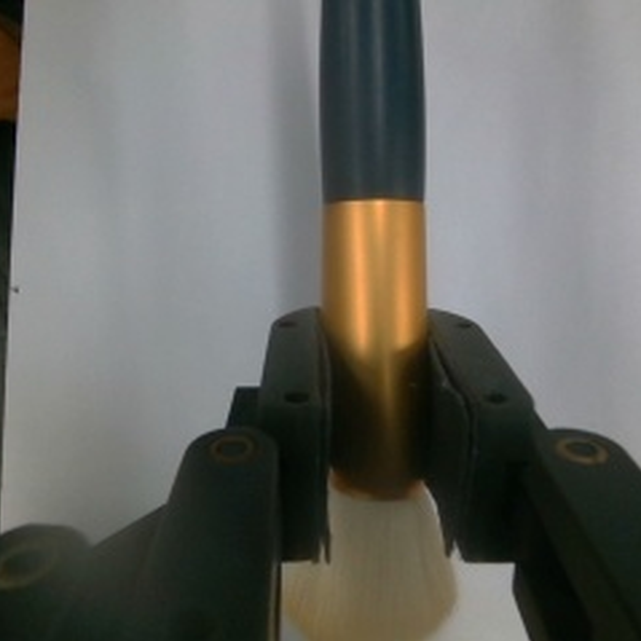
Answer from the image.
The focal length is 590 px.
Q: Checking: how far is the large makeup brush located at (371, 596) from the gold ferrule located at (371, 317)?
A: 37 mm
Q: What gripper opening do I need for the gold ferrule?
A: roughly 13 mm
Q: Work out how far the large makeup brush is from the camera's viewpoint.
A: It's roughly 78 mm from the lens.
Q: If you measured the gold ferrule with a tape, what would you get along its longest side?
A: I'd guess 40 mm.
